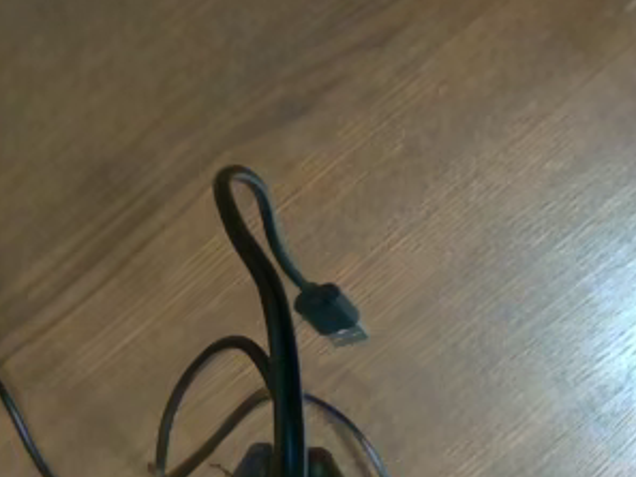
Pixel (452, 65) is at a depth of 0.33 meters.
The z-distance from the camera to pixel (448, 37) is 0.33 meters.
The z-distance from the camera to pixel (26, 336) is 0.32 meters.
